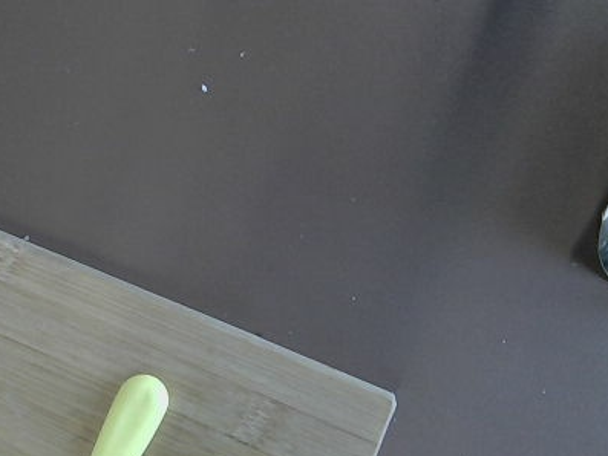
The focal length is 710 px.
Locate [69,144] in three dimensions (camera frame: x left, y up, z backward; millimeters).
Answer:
(112, 40, -334)

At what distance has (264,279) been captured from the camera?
1.051ft

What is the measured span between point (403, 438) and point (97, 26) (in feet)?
0.780

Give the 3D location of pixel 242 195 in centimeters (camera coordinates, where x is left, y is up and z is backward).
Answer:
(2.8, 1.5, -32.4)

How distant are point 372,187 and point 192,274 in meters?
0.091

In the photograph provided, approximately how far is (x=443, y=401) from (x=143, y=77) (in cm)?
20.2

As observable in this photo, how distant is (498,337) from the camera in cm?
30.9

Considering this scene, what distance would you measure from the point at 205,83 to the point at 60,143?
76mm

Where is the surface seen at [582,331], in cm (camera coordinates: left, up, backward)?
(-11.9, -4.4, -30.6)

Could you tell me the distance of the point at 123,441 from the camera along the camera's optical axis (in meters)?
0.296

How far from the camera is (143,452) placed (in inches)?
11.83

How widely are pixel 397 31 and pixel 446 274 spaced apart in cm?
11.1

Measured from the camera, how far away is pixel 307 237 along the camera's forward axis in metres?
0.320

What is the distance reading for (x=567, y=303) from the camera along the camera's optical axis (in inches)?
12.10

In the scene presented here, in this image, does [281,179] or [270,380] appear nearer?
[270,380]

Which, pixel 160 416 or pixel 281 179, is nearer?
pixel 160 416

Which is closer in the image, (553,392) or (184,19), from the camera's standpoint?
(553,392)

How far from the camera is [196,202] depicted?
32.6 centimetres

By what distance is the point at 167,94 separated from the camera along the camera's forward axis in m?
0.331

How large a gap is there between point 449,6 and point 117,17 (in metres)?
0.155

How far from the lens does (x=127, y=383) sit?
0.982 ft
